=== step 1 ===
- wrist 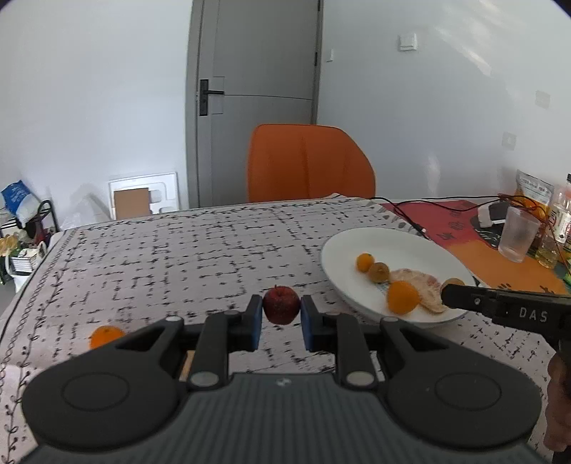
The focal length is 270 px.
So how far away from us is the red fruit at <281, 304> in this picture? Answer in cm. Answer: 13
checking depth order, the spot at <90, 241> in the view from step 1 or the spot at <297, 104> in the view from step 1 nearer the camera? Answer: spot at <90, 241> in the view from step 1
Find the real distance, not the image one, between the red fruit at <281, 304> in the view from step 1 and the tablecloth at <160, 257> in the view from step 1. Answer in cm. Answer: 28
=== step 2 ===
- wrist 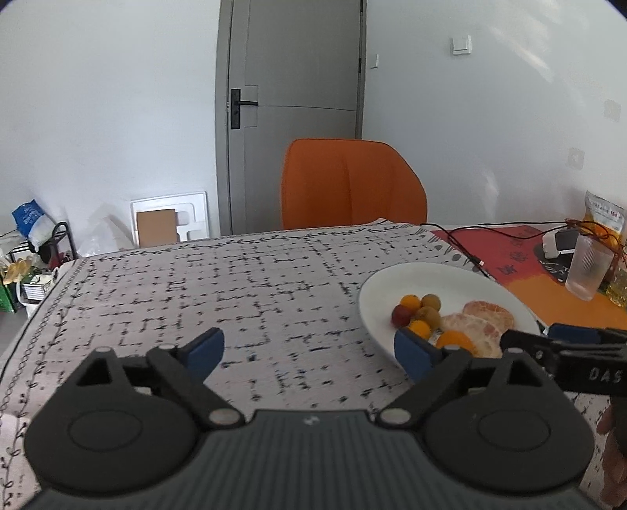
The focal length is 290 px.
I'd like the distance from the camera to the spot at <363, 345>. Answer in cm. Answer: 28
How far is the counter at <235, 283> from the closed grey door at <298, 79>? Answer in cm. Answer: 154
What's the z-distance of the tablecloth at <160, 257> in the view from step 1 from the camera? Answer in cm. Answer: 35
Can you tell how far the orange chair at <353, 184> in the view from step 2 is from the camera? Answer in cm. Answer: 85
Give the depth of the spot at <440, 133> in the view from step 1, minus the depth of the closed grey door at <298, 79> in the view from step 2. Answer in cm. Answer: -59
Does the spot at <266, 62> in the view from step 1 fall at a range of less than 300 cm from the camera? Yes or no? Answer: Yes.
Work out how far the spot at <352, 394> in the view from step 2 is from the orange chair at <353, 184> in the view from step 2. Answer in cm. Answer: 71
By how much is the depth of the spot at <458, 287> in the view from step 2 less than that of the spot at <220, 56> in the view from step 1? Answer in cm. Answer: 100
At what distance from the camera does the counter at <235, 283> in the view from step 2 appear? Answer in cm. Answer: 37
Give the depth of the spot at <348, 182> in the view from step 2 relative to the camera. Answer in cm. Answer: 84
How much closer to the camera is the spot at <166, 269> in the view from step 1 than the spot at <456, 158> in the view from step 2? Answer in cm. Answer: 69
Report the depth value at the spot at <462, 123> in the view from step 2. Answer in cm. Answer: 95
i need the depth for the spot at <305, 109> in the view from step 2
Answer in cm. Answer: 155
